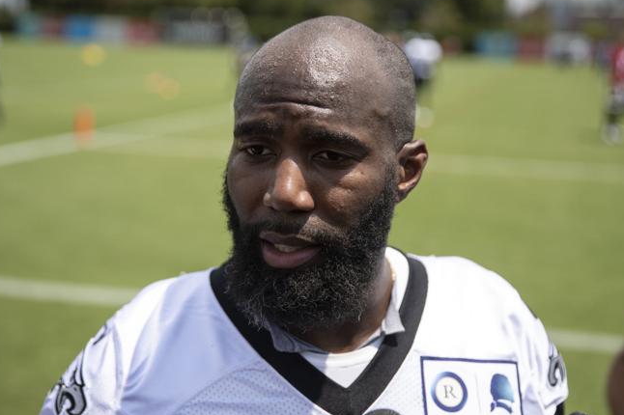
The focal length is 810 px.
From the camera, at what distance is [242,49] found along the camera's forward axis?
25.1 m

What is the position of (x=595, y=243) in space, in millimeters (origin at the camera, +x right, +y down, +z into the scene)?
(2854, 364, 8221)

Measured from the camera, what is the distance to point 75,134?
14366mm

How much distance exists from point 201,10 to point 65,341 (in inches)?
2408

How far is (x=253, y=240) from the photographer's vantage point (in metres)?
1.90

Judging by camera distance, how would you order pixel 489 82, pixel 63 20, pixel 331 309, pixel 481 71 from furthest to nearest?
pixel 63 20, pixel 481 71, pixel 489 82, pixel 331 309

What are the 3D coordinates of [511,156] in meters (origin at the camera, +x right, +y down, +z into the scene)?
(3.33, -0.85, 13.58)

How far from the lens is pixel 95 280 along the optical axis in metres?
6.58

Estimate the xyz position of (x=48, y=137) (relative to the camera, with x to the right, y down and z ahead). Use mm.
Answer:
(-4534, -1206, 13950)

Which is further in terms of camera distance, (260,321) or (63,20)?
(63,20)

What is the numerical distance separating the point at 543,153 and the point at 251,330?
501 inches

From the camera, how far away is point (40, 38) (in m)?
59.0

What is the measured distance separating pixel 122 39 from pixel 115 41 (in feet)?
6.74

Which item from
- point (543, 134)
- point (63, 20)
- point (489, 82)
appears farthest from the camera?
point (63, 20)

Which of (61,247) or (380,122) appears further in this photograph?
(61,247)

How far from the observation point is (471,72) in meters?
39.7

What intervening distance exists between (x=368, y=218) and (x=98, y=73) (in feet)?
91.7

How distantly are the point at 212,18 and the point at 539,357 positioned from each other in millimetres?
64640

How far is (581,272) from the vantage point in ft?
23.6

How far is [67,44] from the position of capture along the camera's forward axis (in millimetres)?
49659

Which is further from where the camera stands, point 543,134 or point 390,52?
point 543,134

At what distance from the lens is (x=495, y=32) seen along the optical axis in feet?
213

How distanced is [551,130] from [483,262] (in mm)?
10861
